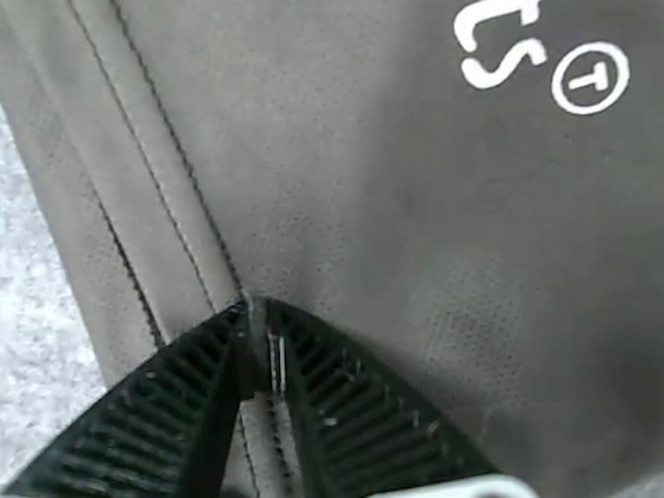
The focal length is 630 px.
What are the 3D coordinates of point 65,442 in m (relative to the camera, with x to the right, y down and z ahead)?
(-0.043, 0.031, 0.101)

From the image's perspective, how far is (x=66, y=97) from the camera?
0.129m

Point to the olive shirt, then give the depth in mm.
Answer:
(323, 167), 136 mm

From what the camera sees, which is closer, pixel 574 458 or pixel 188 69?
pixel 188 69

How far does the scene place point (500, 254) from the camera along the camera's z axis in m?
0.142

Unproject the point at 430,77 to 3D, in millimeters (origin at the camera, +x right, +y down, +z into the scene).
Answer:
(21, -36, 132)

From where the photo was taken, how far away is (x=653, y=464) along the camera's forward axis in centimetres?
15.4

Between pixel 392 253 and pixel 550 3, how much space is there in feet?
0.199

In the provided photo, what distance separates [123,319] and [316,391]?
52mm

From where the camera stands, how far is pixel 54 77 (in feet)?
0.419

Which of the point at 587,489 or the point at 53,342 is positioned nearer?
the point at 53,342

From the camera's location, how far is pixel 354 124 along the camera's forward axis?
134 mm

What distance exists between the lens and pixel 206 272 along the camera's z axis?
0.455 ft

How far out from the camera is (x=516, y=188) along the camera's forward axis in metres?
0.138

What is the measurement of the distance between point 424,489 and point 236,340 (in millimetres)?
53

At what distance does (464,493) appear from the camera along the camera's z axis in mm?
91

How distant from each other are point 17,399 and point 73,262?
0.031 meters

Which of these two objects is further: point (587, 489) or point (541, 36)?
point (587, 489)
